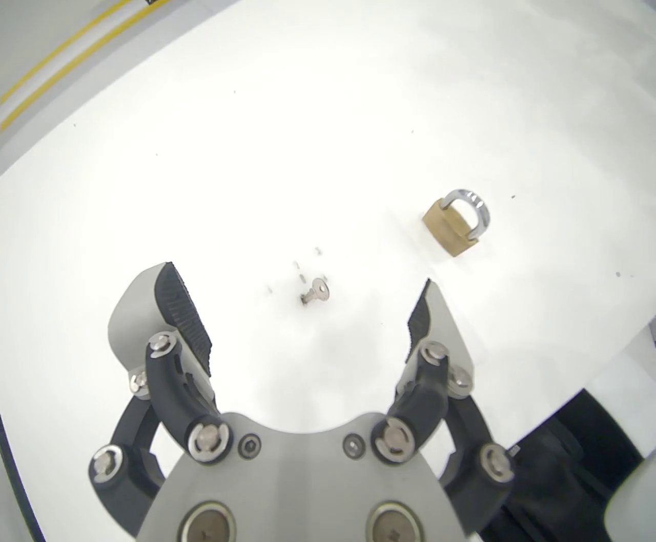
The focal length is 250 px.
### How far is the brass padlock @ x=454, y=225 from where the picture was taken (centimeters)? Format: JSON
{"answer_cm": 18.8}

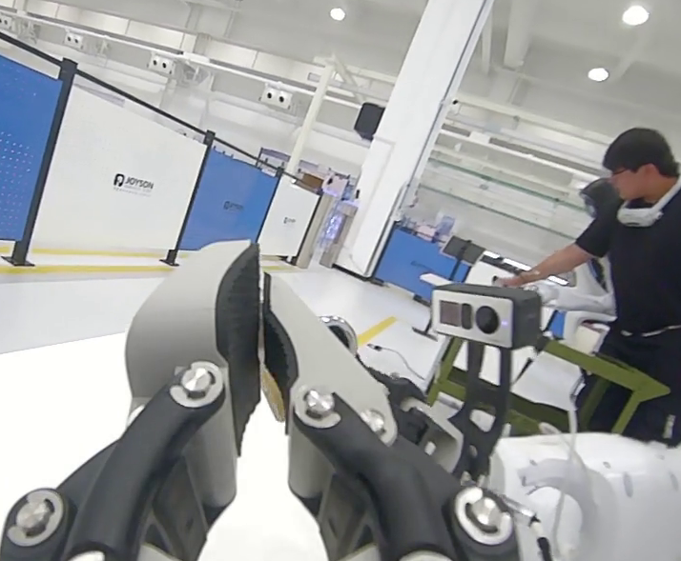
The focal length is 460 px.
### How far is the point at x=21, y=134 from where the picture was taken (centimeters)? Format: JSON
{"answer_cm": 210.4}

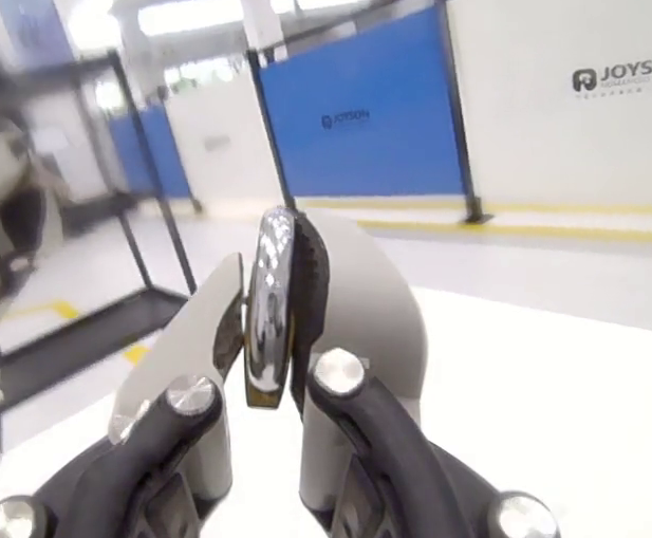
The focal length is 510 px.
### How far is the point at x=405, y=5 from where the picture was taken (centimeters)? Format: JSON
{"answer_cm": 252.8}

